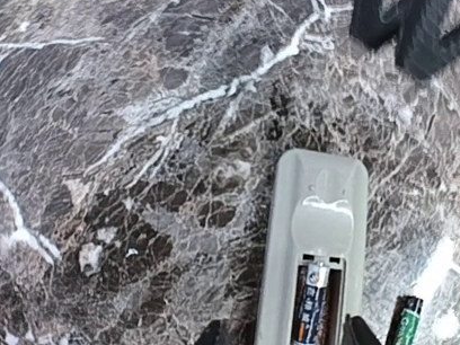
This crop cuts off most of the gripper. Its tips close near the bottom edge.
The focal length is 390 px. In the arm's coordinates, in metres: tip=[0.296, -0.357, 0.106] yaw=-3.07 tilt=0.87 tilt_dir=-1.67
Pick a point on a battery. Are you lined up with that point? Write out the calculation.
Battery: at (313, 297)
Where the gripper would land, going straight down: (252, 320)
Offset right in the image ≈ 0.026 m
Offset up in the image ≈ 0.011 m
Image right, in the arm's axes = (cos(yaw), sin(yaw)) = (cos(-3.07), sin(-3.07)) = (-0.997, -0.072)
Image up, in the arm's axes = (-sin(yaw), cos(yaw)) = (0.072, -0.997)
Move = offset right × image right + offset up × image up = 0.026 × (-0.997, -0.072) + 0.011 × (0.072, -0.997) = (-0.025, -0.013) m
New position = tip + move = (0.296, -0.357) + (-0.025, -0.013) = (0.271, -0.370) m
Distance to move = √((-0.025)² + (-0.013)²) = 0.028 m
Lined up (within 0.02 m)? 0.028 ≥ 0.02, so no
